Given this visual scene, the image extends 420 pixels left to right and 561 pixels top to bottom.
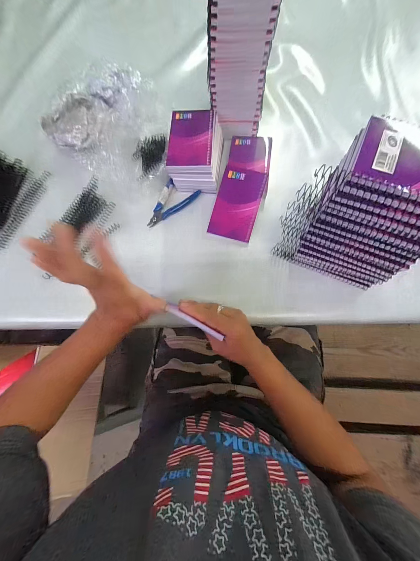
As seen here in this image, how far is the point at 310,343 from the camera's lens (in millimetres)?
503

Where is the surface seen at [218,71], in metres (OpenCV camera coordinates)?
(0.013, -0.342, 0.350)

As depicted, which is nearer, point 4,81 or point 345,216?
point 345,216

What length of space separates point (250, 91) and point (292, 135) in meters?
0.15

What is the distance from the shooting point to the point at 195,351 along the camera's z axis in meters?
0.47

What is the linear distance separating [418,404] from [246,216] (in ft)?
3.44

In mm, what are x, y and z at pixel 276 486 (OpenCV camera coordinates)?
(68, 212, 219)

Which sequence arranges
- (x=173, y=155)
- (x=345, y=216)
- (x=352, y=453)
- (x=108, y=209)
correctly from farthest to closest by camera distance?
(x=108, y=209)
(x=173, y=155)
(x=352, y=453)
(x=345, y=216)

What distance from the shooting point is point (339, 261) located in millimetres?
315

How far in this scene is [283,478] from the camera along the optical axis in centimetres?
23.4

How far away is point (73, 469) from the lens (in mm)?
436

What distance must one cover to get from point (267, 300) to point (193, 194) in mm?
248

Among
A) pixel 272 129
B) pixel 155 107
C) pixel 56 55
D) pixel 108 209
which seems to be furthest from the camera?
pixel 56 55

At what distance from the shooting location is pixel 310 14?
605 mm

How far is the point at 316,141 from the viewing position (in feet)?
1.50

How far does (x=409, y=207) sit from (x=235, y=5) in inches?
13.57

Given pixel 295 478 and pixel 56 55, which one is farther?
pixel 56 55

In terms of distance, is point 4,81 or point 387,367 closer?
point 4,81

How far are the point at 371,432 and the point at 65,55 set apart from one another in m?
1.64

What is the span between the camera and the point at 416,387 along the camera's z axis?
0.86m

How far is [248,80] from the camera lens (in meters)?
0.36

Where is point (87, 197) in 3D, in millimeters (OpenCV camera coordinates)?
(-243, -164, 424)

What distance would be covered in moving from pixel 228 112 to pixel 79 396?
661 mm
